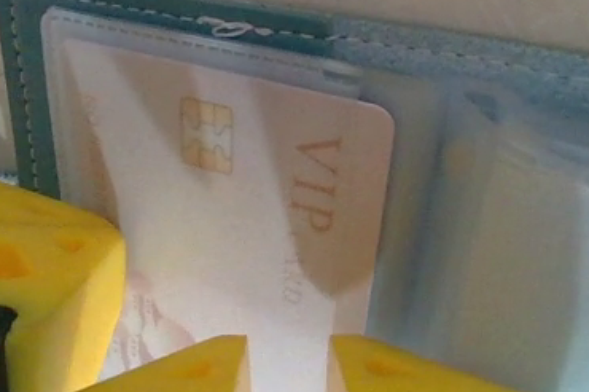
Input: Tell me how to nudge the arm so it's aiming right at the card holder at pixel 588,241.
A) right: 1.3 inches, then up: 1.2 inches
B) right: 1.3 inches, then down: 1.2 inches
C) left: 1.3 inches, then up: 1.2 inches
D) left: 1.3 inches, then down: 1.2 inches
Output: A
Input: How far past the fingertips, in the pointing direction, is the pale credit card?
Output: 0.5 inches
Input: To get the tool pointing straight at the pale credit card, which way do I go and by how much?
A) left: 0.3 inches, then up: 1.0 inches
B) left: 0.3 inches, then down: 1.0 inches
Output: A
